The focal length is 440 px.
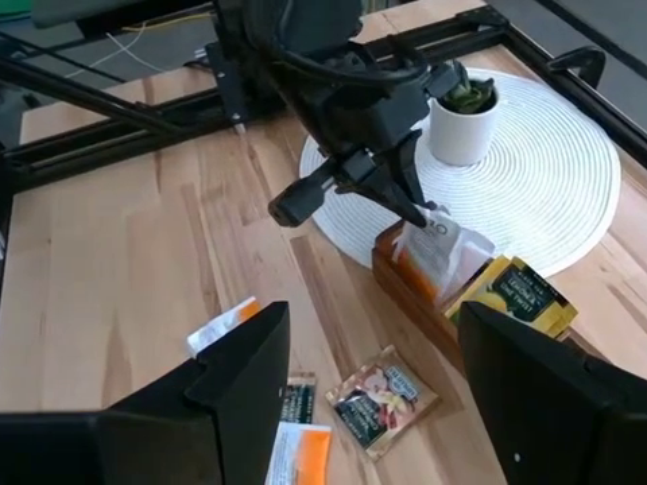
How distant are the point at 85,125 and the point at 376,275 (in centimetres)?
46.6

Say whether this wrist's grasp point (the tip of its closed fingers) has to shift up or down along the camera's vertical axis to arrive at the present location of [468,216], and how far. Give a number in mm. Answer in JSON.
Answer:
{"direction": "up", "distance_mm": 47}

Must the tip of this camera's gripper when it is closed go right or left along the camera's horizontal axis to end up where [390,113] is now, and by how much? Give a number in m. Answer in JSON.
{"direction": "right", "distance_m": 0.028}

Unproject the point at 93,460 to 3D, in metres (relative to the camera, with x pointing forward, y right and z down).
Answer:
(0.036, -0.019, 0.018)

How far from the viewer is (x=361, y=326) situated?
0.413 metres

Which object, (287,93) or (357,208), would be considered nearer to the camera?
(287,93)

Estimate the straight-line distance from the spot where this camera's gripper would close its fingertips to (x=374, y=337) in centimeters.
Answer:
30.6

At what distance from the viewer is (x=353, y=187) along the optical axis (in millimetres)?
337

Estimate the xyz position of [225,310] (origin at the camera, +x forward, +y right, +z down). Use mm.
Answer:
(442, -98, 68)

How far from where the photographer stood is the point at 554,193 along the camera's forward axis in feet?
1.555

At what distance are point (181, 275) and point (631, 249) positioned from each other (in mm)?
464

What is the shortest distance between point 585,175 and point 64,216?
2.042 ft

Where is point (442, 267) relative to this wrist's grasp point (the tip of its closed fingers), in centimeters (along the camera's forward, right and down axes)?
(24.5, 8.3, 0.2)

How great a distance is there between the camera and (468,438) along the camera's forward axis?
0.344 m

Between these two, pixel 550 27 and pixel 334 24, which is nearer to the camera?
pixel 334 24

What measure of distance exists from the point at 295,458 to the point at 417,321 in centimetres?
15.5

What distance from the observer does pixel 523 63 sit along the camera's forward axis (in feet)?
2.012

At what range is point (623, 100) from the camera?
1740 mm

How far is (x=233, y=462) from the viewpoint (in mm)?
66

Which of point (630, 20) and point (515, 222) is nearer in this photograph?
point (515, 222)

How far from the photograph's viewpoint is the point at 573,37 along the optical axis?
202.4cm

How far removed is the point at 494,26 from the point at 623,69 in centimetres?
166.5

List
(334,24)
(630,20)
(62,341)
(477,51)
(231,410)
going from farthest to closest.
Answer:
(630,20) > (477,51) > (62,341) > (334,24) > (231,410)

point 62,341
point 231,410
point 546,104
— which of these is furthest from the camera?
point 546,104

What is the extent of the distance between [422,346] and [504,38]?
1.664ft

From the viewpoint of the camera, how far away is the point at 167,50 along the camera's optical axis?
2.026 m

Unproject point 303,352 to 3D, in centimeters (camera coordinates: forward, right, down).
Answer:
(40.6, -1.8, 10.2)
